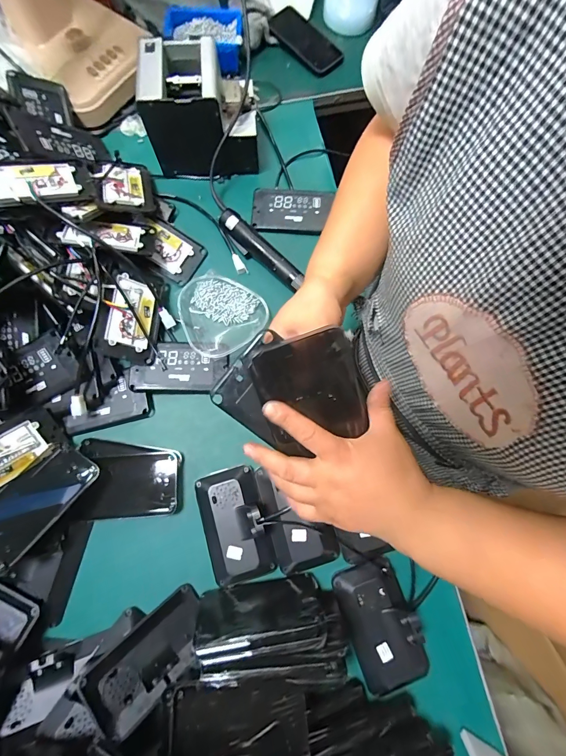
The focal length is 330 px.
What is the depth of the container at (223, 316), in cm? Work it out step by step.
Opposite edges: (178, 316), (269, 316)
True size: about 15.2 cm
Apparent size = 269 - 178 = 91 px
Depth = focal length * true size / apparent size = 330 * 15.2 / 91 = 55.1 cm
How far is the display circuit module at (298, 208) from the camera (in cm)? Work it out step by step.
Opposite edges: (252, 207), (329, 212)
True size: about 14.5 cm
Apparent size = sqrt((329 - 252)^2 + (212 - 207)^2) = 77 px
Depth = focal length * true size / apparent size = 330 * 14.5 / 77 = 62.1 cm
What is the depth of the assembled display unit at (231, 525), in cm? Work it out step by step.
Opposite edges: (219, 471), (248, 580)
True size: about 16.5 cm
Apparent size = sqrt((248 - 219)^2 + (580 - 471)^2) = 113 px
Depth = focal length * true size / apparent size = 330 * 16.5 / 113 = 48.2 cm
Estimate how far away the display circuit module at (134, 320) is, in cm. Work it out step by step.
Opposite edges: (128, 274), (129, 362)
True size: about 14.1 cm
Apparent size = sqrt((129 - 128)^2 + (362 - 274)^2) = 88 px
Depth = focal length * true size / apparent size = 330 * 14.1 / 88 = 52.9 cm
